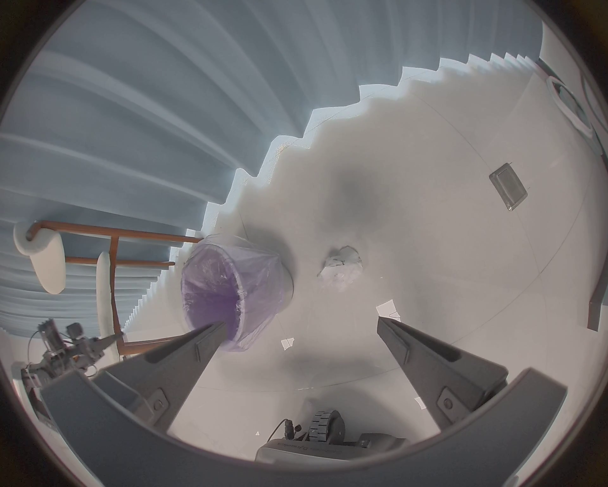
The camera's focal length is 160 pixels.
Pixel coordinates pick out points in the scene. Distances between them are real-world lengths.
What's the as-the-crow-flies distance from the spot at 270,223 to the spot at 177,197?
That's roughly 402 mm.
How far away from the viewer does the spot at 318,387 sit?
Close to 417 mm.
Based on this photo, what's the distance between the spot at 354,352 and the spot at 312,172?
About 561 mm apart.
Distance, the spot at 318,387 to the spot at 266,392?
roughly 225 mm
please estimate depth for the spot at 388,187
The camera is 417 mm from the spot at 388,187.
